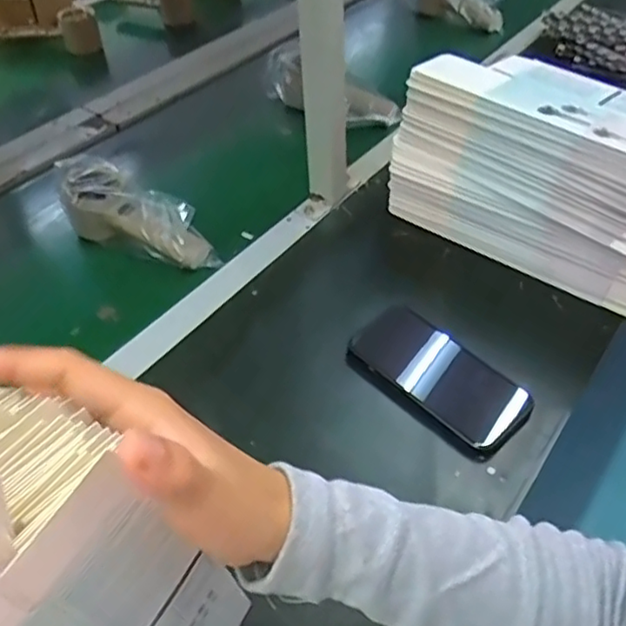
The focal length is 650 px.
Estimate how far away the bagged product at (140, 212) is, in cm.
65.7
